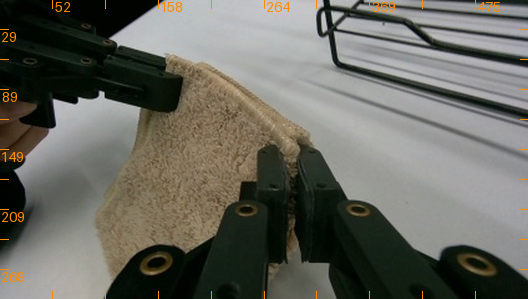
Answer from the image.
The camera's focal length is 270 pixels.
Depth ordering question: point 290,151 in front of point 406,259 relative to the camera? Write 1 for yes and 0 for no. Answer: 0
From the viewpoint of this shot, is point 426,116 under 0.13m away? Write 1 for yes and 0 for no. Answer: 0
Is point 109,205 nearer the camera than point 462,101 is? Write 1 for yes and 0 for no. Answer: 0
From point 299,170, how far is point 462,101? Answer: They're about 0.136m apart.
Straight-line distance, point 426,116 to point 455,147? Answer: Straight line: 0.027m.
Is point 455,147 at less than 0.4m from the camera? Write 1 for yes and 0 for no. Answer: 1
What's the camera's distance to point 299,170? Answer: I'd say 0.094m.
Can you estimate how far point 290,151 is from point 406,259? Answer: The distance is about 0.060m.
